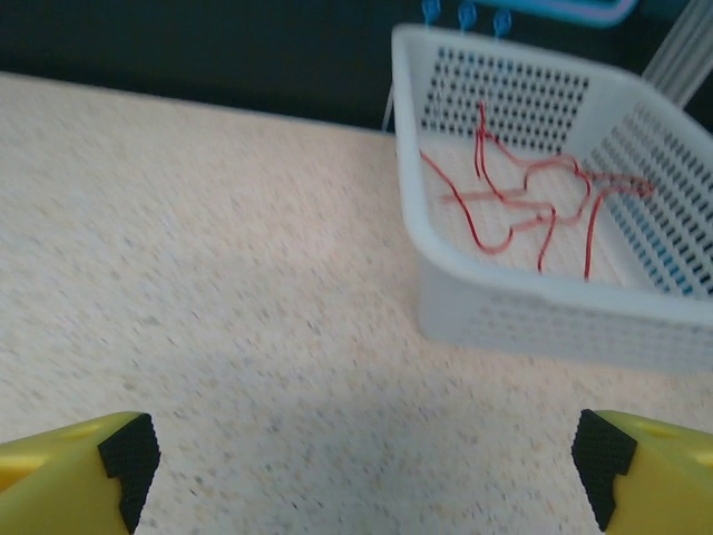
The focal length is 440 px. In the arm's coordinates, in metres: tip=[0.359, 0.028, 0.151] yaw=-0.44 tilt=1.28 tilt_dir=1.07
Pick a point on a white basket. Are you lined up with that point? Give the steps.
White basket: at (642, 311)
Spot straight below the gripper: below the image
Gap right in the image ~ 0.134 m
Gap up in the image ~ 0.084 m
Image right, in the arm's axes = (cos(yaw), sin(yaw)) = (cos(-0.44), sin(-0.44)) = (0.905, -0.426)
Image up, in the arm's axes = (-sin(yaw), cos(yaw)) = (0.426, 0.905)
Move = gap right * image right + gap up * image up = 0.134 * (0.905, -0.426) + 0.084 * (0.426, 0.905) = (0.157, 0.019) m
Goal = tip + move = (0.359, 0.028) + (0.157, 0.019) = (0.516, 0.047) m
Length of the move = sqrt(0.157**2 + 0.019**2) = 0.158 m
Lined up (within 0.02 m)? 0.158 >= 0.02, so no
